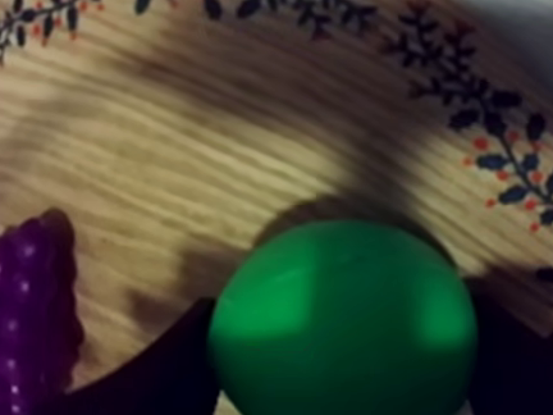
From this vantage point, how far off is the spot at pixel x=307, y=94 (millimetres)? Around 138 millimetres.
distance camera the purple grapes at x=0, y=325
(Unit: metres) Roughly 0.160 metres.
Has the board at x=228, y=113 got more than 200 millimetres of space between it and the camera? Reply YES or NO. NO
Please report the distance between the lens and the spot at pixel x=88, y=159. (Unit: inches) The spot at pixel x=88, y=159 sits about 6.7 inches away.
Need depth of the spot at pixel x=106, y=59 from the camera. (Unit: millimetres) Around 153 millimetres.
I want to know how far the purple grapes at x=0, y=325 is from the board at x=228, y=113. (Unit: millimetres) It's about 115 millimetres.
